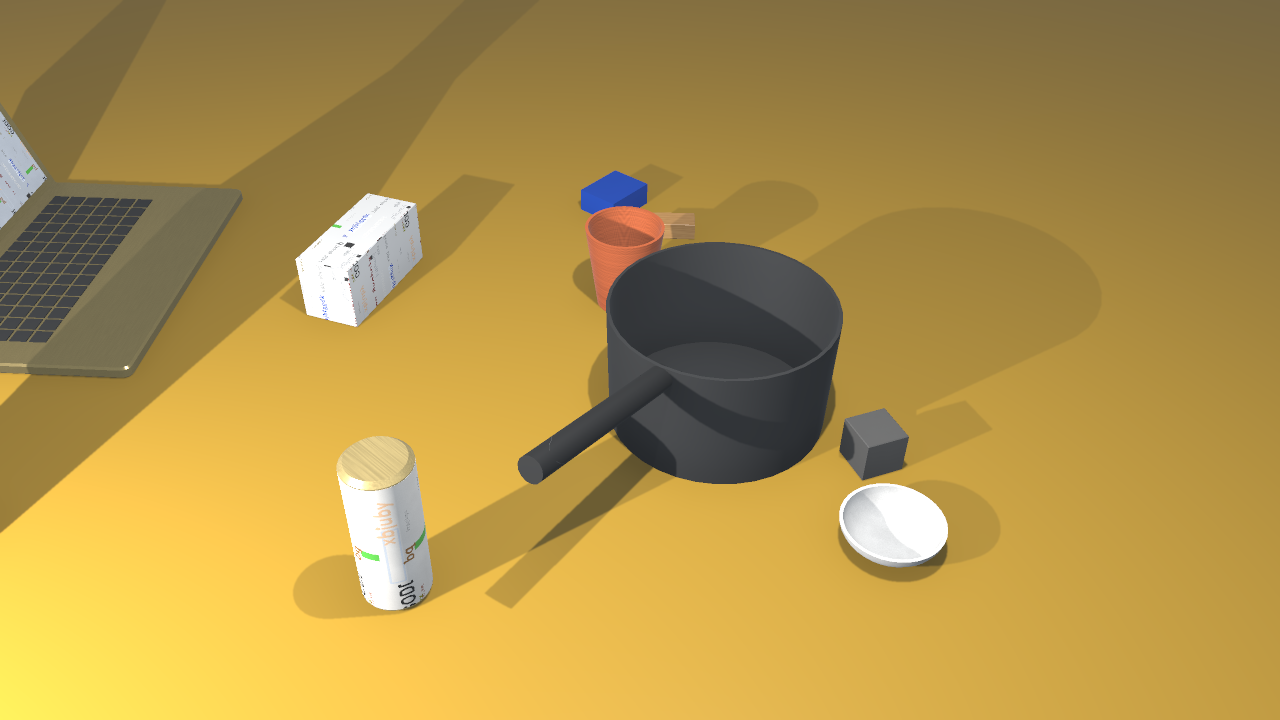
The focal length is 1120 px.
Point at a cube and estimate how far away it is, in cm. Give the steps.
Location: (873, 444)
Opposite edges: (841, 453), (906, 434)
Size in the image = sqrt((906 - 841)^2 + (453 - 434)^2) = 68 px
Actual size: about 5.8 cm
Distance from the camera = focal length * actual size / size in the image = 1120 * 5.8 / 68 = 95.5 cm
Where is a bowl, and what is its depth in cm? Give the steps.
Location: (893, 525)
Opposite edges: (840, 525), (946, 525)
Size in the image = 946 - 840 = 106 px
Actual size: about 8.3 cm
Distance from the camera = focal length * actual size / size in the image = 1120 * 8.3 / 106 = 87.7 cm
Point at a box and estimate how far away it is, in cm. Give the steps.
Location: (360, 259)
Opposite edges: (307, 313), (410, 203)
Size in the image = sqrt((410 - 307)^2 + (313 - 203)^2) = 151 px
Actual size: about 15.5 cm
Distance from the camera = focal length * actual size / size in the image = 1120 * 15.5 / 151 = 115.0 cm
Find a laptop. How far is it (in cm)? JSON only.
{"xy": [93, 263], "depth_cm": 115.8}
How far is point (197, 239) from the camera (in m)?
1.20
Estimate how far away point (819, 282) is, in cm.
98.2
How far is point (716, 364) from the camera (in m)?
1.06
